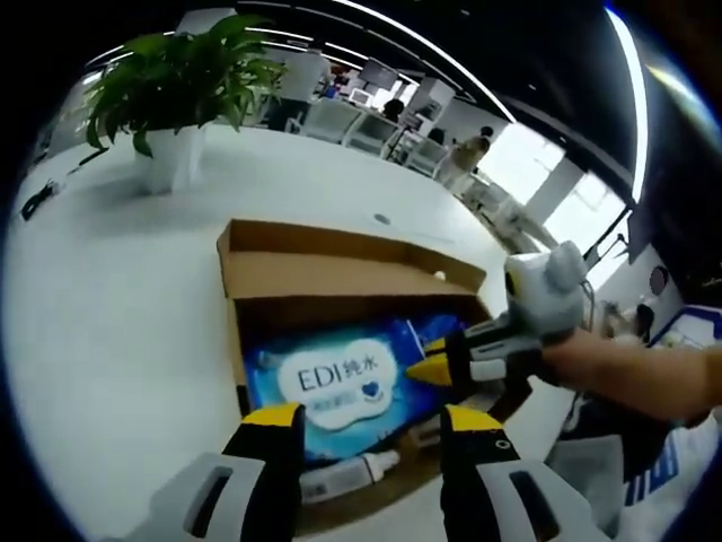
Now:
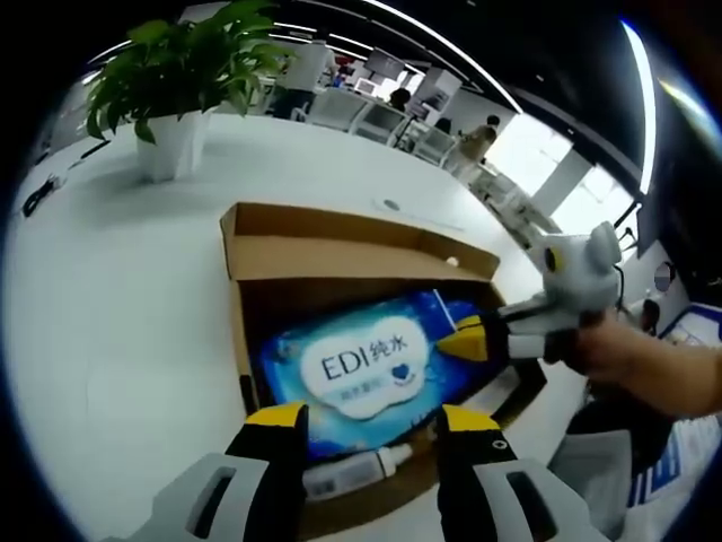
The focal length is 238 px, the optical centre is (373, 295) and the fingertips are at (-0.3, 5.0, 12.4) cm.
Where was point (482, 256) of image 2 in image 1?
[468, 270]
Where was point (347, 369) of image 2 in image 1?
[321, 383]
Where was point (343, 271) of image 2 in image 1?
[331, 289]
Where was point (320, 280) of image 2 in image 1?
[311, 297]
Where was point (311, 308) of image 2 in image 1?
[302, 324]
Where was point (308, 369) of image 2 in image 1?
[285, 380]
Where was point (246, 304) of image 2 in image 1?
[241, 321]
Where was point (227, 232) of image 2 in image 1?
[222, 249]
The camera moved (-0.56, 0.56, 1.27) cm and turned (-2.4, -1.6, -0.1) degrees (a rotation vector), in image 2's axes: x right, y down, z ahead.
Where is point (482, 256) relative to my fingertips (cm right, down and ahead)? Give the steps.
In image 1: (468, 270)
Lens distortion: small
With the camera's turn undone = (468, 270) rotated by (2.4, 1.6, 0.1) degrees = (476, 260)
Shift in x = 476 - 482 = -6 px, too small to triangulate
Depth by eye ≈ 31.3 cm
Right of the camera ≈ 15.6 cm
Down from the camera ≈ -5.5 cm
Offset = (right, down, depth) - fingertips = (15.6, -5.5, 31.3) - (-0.3, 5.0, 12.4) = (15.9, -10.5, 18.9) cm
Is that point where the fingertips would close? no
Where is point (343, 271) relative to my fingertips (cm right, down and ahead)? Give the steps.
In image 1: (331, 289)
Lens distortion: small
With the camera's turn undone = (331, 289) rotated by (2.4, 1.6, 0.1) degrees = (338, 279)
Shift in y = 279 - 271 = 8 px, too small to triangulate
Depth by eye ≈ 18.7 cm
Right of the camera = (x - centre x) * depth / focal length = (343 - 373) * 18.7 / 238 = -2.4 cm
Down from the camera = (y - centre y) * depth / focal length = (271 - 295) * 18.7 / 238 = -1.9 cm
Offset = (right, down, depth) - fingertips = (-2.4, -1.9, 18.7) - (-0.3, 5.0, 12.4) = (-2.1, -6.9, 6.3) cm
Is that point where the fingertips would close? no
